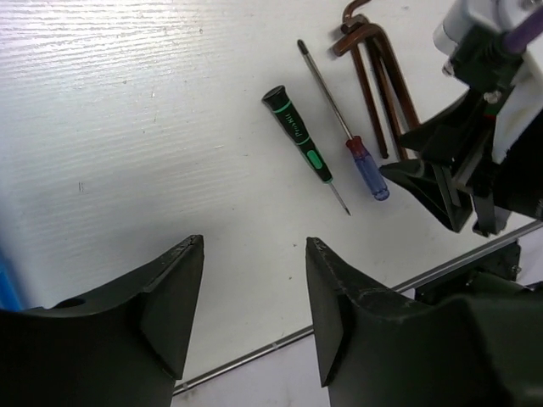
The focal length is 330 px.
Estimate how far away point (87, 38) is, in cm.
20.9
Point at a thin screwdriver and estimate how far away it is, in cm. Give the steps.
Location: (368, 170)
Opposite edges: (298, 40), (385, 200)
Size in the image = sqrt((385 - 298)^2 + (200 - 40)^2) = 182 px
Actual size: about 17.1 cm
Depth = focal length * actual size / size in the image = 330 * 17.1 / 182 = 31.0 cm
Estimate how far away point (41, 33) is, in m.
0.20
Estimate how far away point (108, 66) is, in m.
0.22
